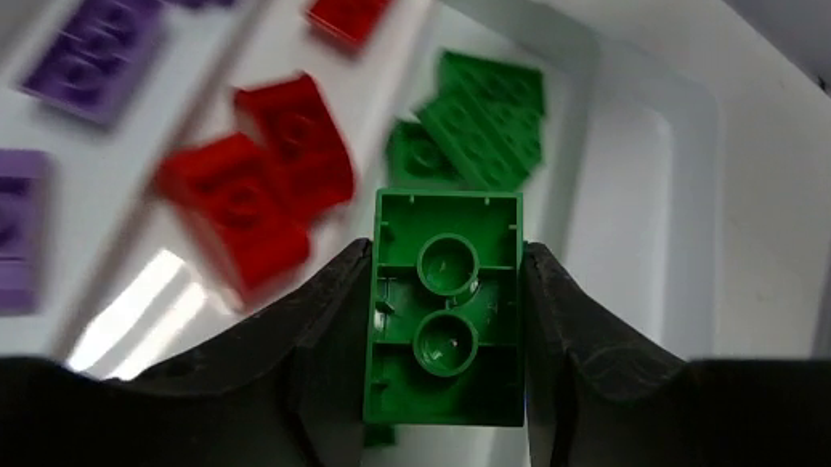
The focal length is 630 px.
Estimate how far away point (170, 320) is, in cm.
25.2
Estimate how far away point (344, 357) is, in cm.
10.5
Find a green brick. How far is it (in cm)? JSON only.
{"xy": [443, 336], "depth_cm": 12.9}
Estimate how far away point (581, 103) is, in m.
0.392
